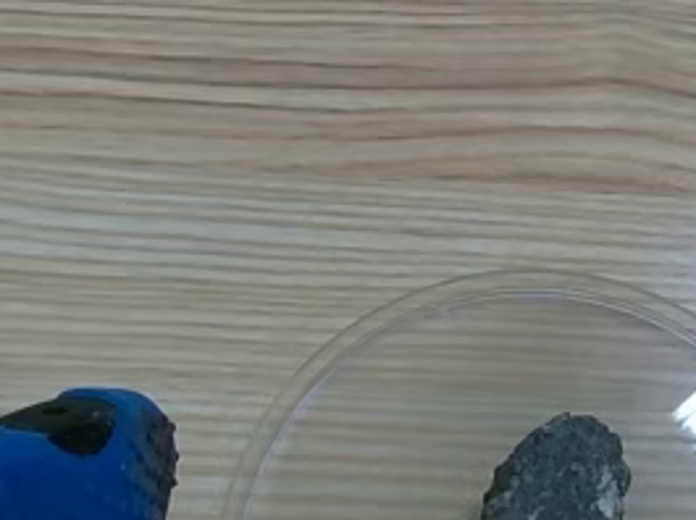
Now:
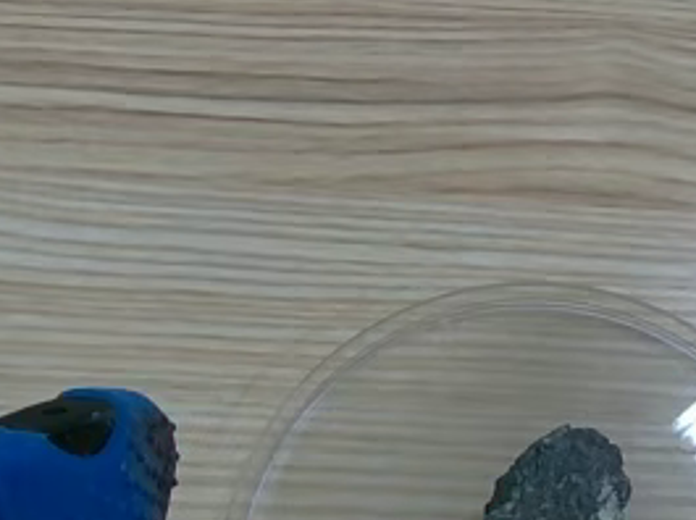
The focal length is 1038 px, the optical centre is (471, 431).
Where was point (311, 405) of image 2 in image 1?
[309, 394]
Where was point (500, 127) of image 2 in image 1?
[499, 113]
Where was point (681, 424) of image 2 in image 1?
[682, 412]
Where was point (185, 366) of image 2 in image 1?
[182, 354]
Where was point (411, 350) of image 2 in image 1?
[409, 338]
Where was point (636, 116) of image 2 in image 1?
[637, 102]
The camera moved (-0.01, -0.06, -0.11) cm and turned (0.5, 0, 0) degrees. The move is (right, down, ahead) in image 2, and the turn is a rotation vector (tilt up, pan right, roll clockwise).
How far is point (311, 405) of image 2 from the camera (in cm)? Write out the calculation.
Match in image 1: (309, 394)
Lens distortion: small
Without the rotation = (309, 394) rotated by (-0.5, 0, 0) degrees = (309, 403)
Shift in x = 309 - 311 = -2 px, too small to triangulate
Depth ≈ 17.2 cm
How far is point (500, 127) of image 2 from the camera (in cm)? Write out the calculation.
Match in image 1: (499, 113)
Lens distortion: small
Without the rotation = (499, 113) rotated by (-0.5, 0, 0) degrees = (499, 123)
Shift in y = 123 - 127 = -4 px, too small to triangulate
Depth ≈ 18.1 cm
